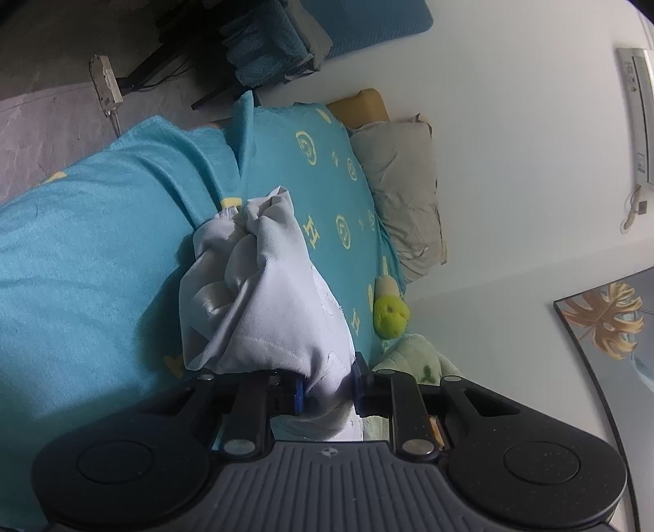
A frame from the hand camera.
Q: How far does the camera sit from the white wall at (511, 154)? Answer in a sentence.
A: The estimated depth of the white wall at (511, 154) from the camera is 113.4 cm.
Q: please estimate depth for the yellow-green soft toy at (392, 313)
Answer in a sentence.
A: The camera sees the yellow-green soft toy at (392, 313) at a depth of 79.5 cm.
Q: Find the depth of the spot at pixel (426, 377). Answer in a sentence.
A: The camera sees the spot at pixel (426, 377) at a depth of 60.5 cm.
Q: What's the distance from my viewpoint to the grey pillow at (403, 192)? Answer in a sentence.
A: In this image, the depth of the grey pillow at (403, 192) is roughly 111.6 cm.
Q: Is the teal cover at (90, 261) further away from the camera than the spot at pixel (312, 148)? Answer yes or no.
A: no
